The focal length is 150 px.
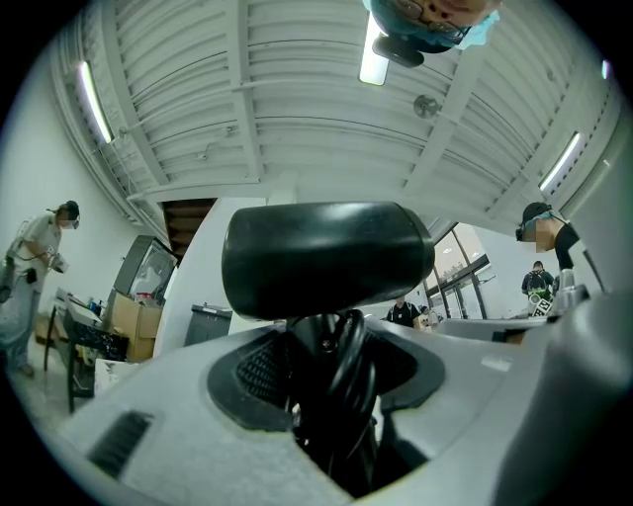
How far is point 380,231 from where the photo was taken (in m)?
0.09

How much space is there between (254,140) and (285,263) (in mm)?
1884

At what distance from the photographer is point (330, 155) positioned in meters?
1.59

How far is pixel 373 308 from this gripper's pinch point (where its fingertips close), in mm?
6773

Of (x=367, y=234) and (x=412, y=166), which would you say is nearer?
(x=367, y=234)

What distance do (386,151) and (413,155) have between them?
0.36m

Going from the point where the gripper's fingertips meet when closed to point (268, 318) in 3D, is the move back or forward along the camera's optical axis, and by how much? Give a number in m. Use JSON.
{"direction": "back", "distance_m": 0.020}

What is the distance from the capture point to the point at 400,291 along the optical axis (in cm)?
9.7

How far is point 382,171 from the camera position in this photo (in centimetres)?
169.1

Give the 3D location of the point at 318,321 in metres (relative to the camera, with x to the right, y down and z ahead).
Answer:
(-0.001, 0.047, 0.094)

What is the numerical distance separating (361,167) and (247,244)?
1994mm

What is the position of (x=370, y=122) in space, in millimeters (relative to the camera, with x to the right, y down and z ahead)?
(521, -1344, 1213)

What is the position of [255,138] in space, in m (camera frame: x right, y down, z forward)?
(-0.707, -1.246, 1.340)

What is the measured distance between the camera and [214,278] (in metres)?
1.37

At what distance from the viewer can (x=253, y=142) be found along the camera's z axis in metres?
1.33

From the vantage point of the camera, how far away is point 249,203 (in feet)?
6.02

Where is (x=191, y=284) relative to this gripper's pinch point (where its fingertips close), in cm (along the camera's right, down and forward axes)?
(-132.5, 28.0, 112.7)

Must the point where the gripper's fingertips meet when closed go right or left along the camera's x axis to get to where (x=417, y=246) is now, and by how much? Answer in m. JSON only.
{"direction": "right", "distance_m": 0.058}

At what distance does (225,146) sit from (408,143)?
2.19 m

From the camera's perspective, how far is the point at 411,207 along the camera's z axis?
71.77 inches

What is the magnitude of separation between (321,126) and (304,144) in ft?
0.96

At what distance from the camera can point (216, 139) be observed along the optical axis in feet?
4.42

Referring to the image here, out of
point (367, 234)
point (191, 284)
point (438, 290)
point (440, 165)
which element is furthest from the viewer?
point (438, 290)

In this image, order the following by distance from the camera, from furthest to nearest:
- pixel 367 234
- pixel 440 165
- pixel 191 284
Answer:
1. pixel 440 165
2. pixel 191 284
3. pixel 367 234

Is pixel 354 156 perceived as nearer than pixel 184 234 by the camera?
Yes

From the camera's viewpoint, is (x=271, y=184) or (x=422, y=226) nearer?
(x=422, y=226)

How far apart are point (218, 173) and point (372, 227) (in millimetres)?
2386
